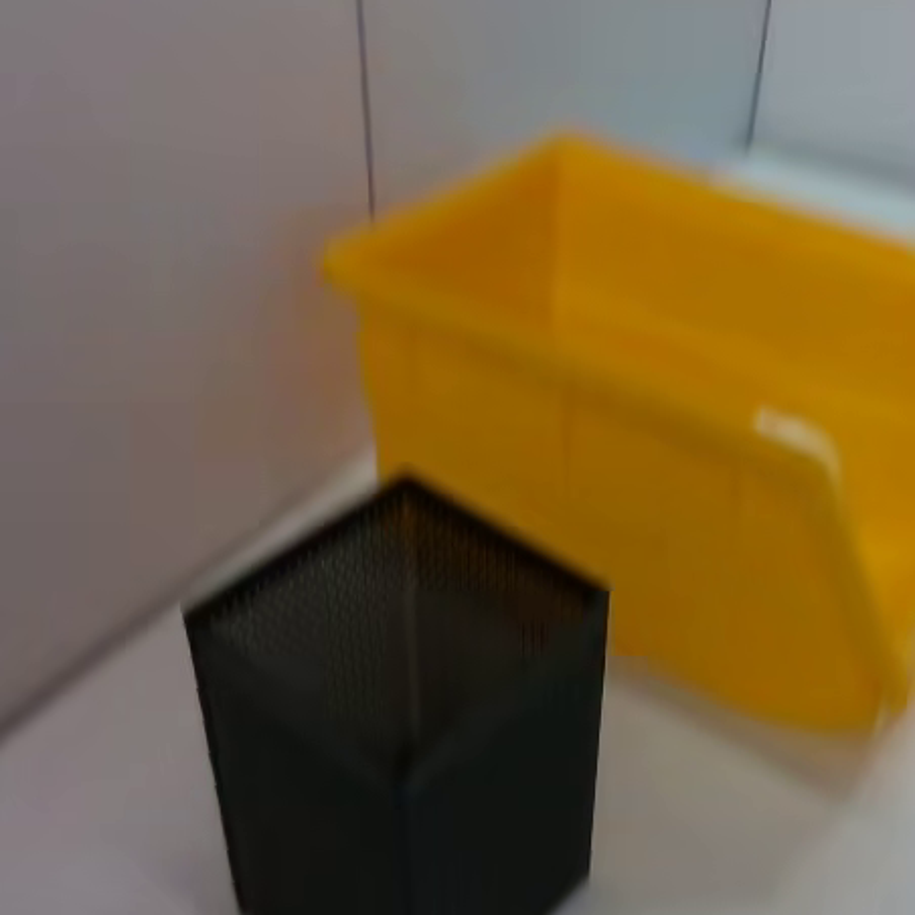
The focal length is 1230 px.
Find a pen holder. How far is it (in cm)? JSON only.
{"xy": [407, 735], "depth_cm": 26.3}
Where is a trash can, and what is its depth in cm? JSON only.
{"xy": [689, 470], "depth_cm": 36.7}
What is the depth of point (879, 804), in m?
0.386
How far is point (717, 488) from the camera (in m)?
0.364
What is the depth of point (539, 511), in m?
0.416
